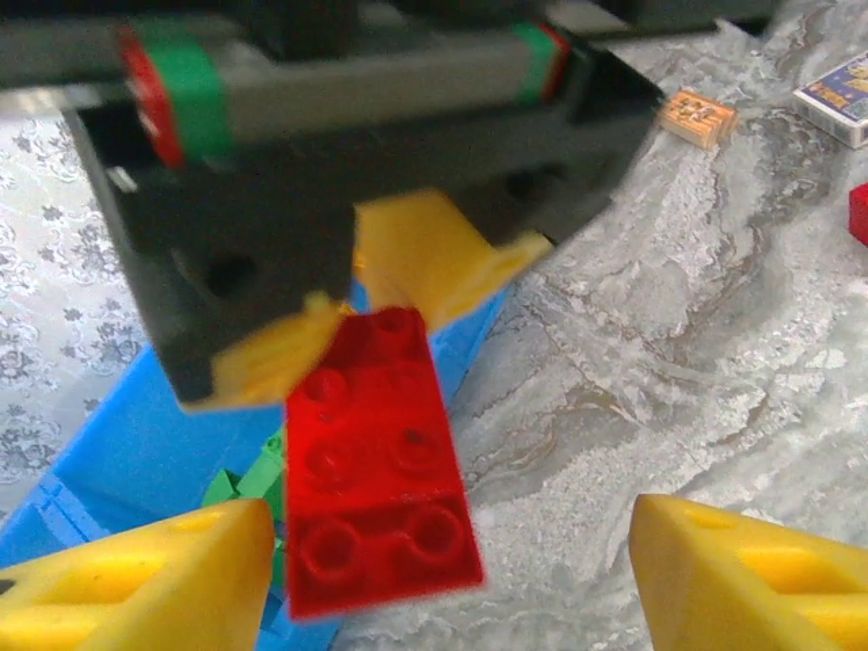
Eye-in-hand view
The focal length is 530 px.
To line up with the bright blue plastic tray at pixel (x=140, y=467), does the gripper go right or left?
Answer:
Left.
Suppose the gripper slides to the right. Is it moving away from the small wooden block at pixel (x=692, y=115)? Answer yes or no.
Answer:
No.
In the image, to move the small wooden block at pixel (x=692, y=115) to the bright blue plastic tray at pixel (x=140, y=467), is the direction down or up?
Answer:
Down.
